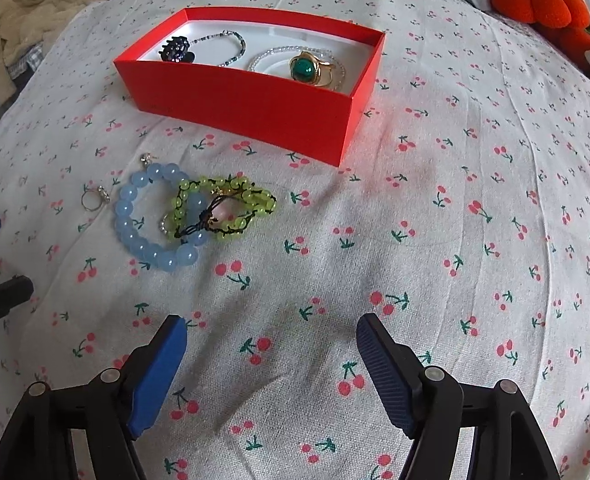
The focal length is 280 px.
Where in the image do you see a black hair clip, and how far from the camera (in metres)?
(177,49), 0.152 metres

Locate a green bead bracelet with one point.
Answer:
(225, 209)

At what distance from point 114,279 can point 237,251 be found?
0.241ft

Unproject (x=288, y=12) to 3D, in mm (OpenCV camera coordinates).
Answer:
(0, -169, 159)

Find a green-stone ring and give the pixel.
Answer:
[310, 68]

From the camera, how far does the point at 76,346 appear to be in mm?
110

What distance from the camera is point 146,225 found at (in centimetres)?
14.9

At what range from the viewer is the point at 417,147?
6.73 inches

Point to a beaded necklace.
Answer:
(235, 43)

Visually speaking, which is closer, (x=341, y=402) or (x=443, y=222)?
(x=341, y=402)

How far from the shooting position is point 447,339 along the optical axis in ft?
0.379

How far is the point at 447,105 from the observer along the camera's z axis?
18.7 centimetres

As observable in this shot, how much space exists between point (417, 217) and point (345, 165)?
54mm

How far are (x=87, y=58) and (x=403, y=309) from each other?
0.491 metres

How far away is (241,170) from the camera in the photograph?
0.162 meters

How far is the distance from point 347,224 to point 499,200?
4.47 inches

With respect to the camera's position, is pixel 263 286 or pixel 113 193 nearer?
pixel 263 286

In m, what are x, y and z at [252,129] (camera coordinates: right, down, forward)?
(-0.026, -0.070, 0.168)

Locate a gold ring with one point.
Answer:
[93, 197]

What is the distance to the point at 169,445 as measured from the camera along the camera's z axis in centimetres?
8.8

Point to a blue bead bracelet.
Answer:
(141,242)

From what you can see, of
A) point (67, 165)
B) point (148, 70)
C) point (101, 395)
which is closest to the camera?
point (101, 395)

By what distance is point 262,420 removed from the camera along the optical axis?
97mm
